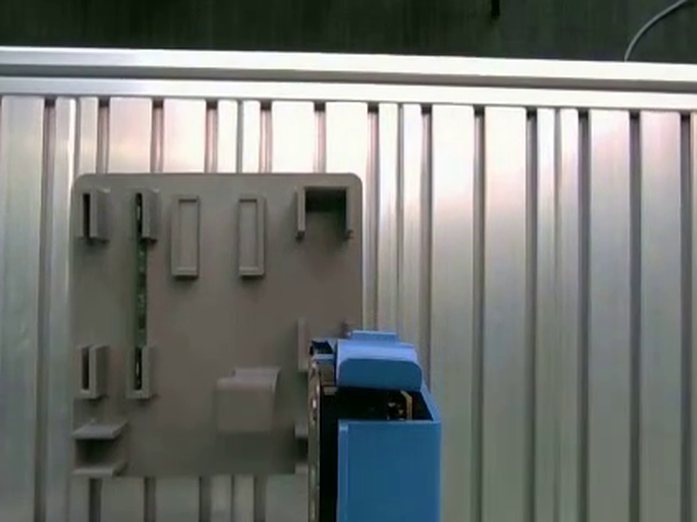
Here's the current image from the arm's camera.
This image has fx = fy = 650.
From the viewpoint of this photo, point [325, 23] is 1347 millimeters away.
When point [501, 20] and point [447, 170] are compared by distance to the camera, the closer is point [447, 170].
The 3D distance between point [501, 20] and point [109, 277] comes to 1157 millimeters.
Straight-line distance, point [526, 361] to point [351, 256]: 152 millimeters.
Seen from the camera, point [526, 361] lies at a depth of 486 millimeters.
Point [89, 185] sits 457 millimeters from the camera.
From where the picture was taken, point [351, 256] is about 473 millimeters away.
